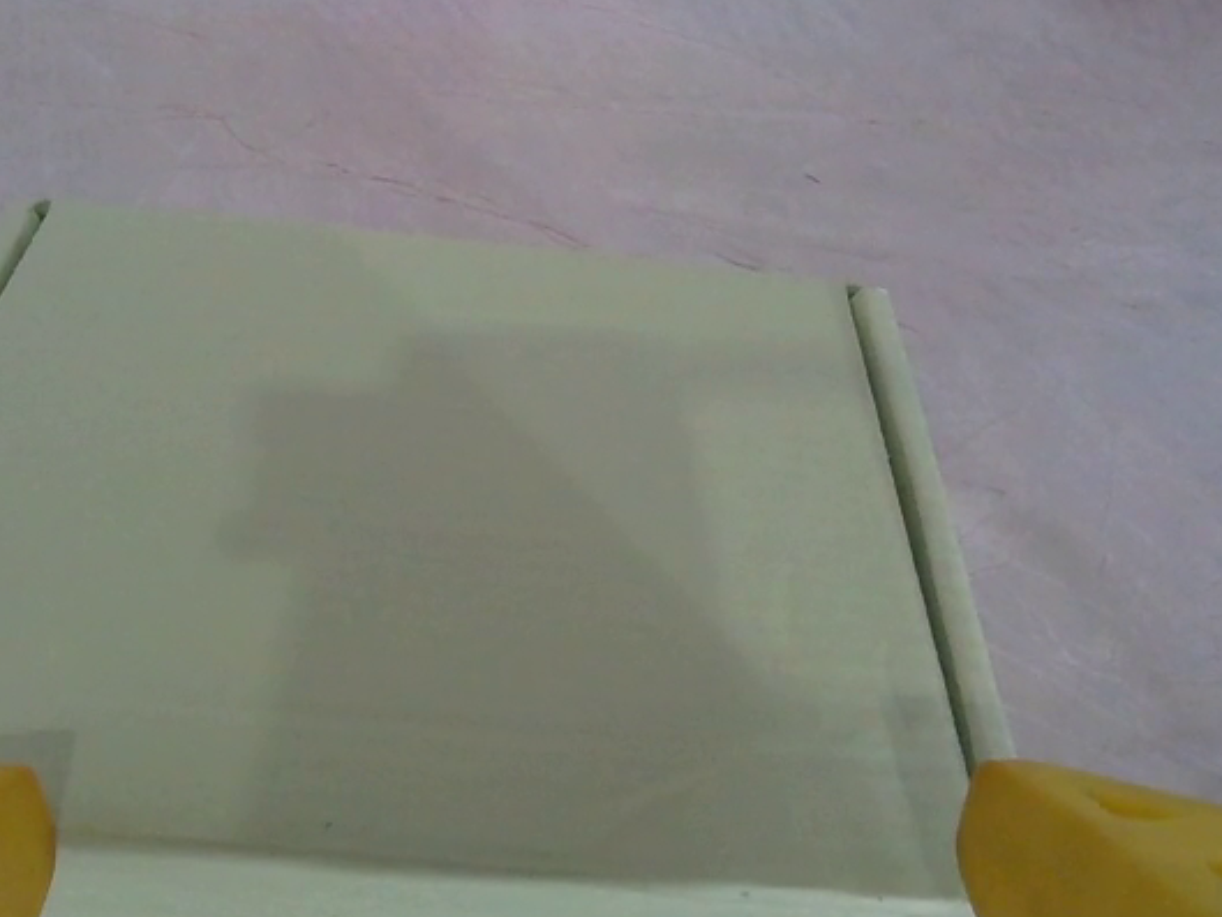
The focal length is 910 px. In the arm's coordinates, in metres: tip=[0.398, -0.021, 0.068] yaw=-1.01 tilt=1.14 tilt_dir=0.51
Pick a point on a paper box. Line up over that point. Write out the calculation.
Paper box: pixel (393, 585)
Going straight down, the gripper lands at: (495, 842)
Offset right in the picture ≈ -0.013 m
Offset up in the picture ≈ 0.032 m
Picture right, in the arm's axes = (cos(yaw), sin(yaw)) = (cos(-1.01), sin(-1.01)) = (0.532, -0.847)
Picture up, in the arm's axes = (-sin(yaw), cos(yaw)) = (0.847, 0.532)
Move = offset right * picture right + offset up * picture up = -0.013 * (0.532, -0.847) + 0.032 * (0.847, 0.532) = (0.020, 0.028) m
Goal = tip + move = (0.398, -0.021) + (0.020, 0.028) = (0.418, 0.007) m
Distance to move = sqrt(0.020^2 + 0.028^2) = 0.034 m
Already lined up (within 0.02 m)? 0.034 >= 0.02, so no
